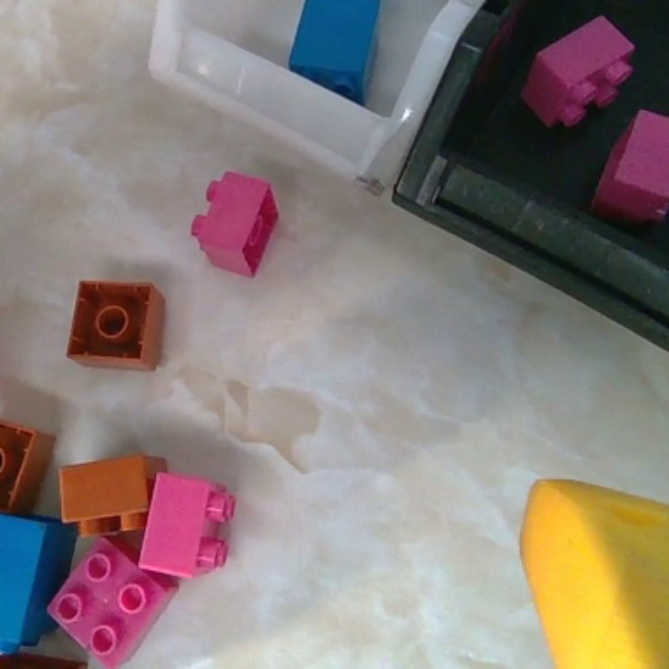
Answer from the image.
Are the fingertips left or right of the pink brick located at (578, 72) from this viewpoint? left
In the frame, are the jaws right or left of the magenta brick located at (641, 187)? left
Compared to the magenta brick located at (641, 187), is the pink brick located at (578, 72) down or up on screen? up
